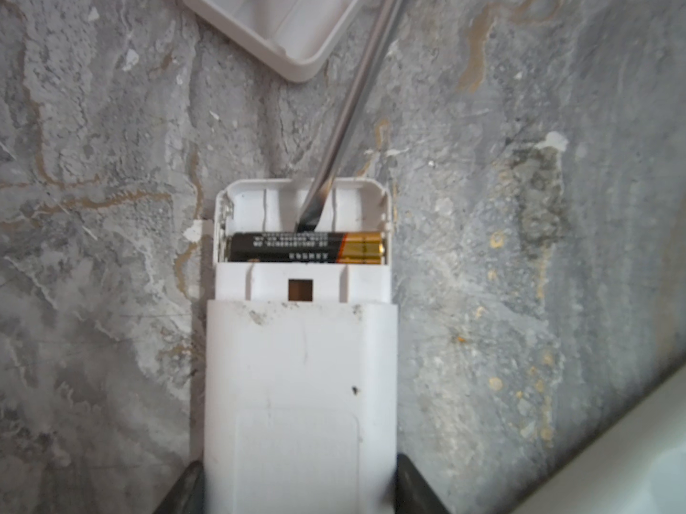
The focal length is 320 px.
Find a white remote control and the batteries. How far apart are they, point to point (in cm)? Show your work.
White remote control: pixel (301, 394), depth: about 8.4 cm
Batteries: pixel (293, 247), depth: about 9.1 cm
Gap across the image: about 3.7 cm
Depth gap = 9.1 - 8.4 = 0.7 cm
Distance = sqrt(gap across the image^2 + depth gap^2) = sqrt(3.7^2 + 0.7^2) = 3.8 cm
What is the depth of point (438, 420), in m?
0.11
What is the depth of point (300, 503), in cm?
8.3
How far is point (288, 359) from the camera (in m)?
0.08
